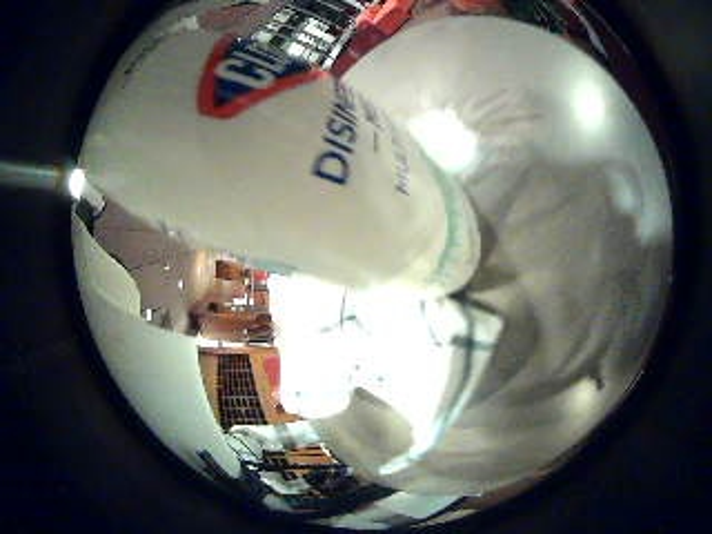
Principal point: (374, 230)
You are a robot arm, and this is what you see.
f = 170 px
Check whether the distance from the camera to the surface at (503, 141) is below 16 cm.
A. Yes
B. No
A
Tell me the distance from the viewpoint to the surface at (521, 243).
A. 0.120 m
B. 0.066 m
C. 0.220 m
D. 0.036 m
B
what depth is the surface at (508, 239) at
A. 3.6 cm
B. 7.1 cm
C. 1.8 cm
B
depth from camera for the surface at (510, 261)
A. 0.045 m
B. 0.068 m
B
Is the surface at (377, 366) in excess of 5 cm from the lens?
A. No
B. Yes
B
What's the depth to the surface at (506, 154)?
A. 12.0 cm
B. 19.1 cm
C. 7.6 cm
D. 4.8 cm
C
